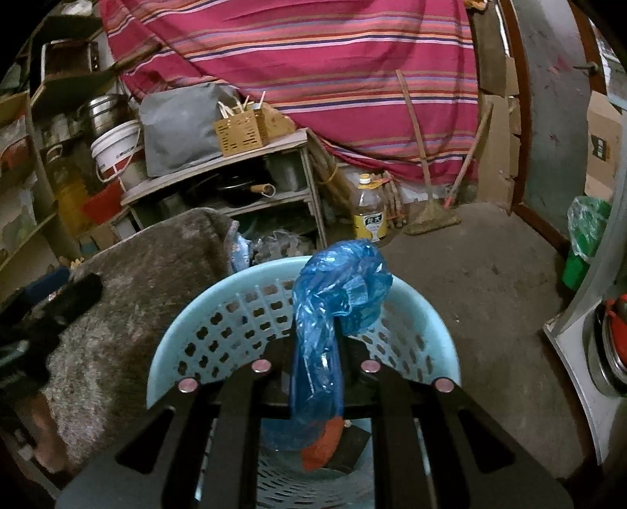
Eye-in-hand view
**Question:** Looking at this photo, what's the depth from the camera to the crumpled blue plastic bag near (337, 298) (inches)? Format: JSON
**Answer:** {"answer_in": 4.4}

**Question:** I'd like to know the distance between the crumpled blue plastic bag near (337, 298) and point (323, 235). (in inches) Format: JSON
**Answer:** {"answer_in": 30.6}

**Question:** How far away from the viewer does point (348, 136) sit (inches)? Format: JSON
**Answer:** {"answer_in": 40.9}

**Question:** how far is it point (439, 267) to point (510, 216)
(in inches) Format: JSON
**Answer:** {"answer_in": 28.5}

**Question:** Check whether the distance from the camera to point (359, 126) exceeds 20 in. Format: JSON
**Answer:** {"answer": true}

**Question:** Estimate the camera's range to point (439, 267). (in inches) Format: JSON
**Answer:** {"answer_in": 35.8}

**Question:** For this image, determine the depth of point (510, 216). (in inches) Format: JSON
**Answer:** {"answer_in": 42.3}

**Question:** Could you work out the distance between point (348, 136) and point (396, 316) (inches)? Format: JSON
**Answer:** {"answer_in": 40.9}

